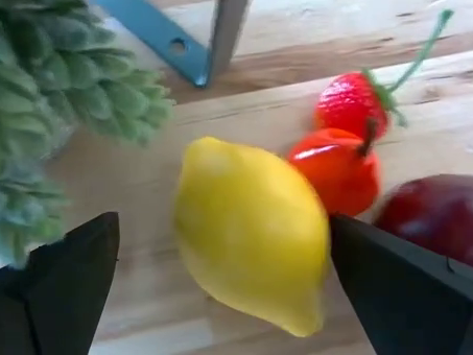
If a level laser beam moves upward across the image from its bottom, which of the strawberry at pixel x=357, y=99 or the dark red pomegranate does it cross first? Answer in JSON. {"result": "the dark red pomegranate"}
Scanning the photo from its right edge to its left, does the centre come before or after the dark red pomegranate? Answer in JSON. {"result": "after"}
If the picture were gradually cropped from its right side, which of the dark red pomegranate or the strawberry at pixel x=357, y=99 would survive longer? Answer in JSON. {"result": "the strawberry"}
If the two objects switched spots, which would shift left in the camera's view, the strawberry at pixel x=357, y=99 or the yellow lemon? Answer in JSON. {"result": "the strawberry"}
